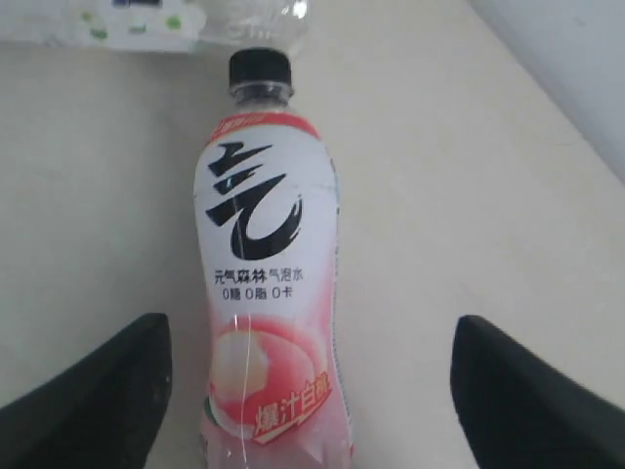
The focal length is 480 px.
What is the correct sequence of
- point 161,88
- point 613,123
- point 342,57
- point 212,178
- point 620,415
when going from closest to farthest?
point 620,415 < point 212,178 < point 161,88 < point 342,57 < point 613,123

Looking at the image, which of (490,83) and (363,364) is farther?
(490,83)

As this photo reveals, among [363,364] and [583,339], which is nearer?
[363,364]

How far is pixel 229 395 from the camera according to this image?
192mm

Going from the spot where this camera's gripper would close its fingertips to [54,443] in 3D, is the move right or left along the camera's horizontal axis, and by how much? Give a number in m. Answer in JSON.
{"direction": "left", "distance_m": 0.037}

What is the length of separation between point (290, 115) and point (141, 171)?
0.09 m

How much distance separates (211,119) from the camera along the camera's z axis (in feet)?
0.85

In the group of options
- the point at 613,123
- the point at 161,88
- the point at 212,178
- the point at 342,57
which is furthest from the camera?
the point at 613,123

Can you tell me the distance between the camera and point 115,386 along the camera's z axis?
88 millimetres

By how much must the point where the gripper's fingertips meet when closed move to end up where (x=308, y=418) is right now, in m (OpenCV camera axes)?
(-0.003, 0.045, 0.068)

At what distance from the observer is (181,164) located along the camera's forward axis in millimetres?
251

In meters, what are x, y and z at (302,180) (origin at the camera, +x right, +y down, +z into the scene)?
(-0.004, -0.015, 0.199)

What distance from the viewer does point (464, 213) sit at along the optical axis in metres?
0.30

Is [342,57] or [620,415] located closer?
[620,415]

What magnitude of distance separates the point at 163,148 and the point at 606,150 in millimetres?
297

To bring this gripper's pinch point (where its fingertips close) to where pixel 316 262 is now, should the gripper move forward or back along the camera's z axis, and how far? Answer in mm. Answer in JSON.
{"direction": "forward", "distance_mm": 80}

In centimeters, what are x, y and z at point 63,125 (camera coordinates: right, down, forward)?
(-12.1, -4.4, 23.7)

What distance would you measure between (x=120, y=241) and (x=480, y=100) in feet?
0.76

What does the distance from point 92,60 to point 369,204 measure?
165mm

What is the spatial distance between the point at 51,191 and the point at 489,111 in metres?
0.26

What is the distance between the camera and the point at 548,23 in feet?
0.98

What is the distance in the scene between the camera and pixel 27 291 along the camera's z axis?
22.5cm

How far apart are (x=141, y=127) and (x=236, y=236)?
0.10 m

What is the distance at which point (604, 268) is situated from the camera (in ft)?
1.06

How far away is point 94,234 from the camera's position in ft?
0.77

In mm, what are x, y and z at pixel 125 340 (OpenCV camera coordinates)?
(-38, 26, 99)

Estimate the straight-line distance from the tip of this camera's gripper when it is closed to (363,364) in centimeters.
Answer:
15.7
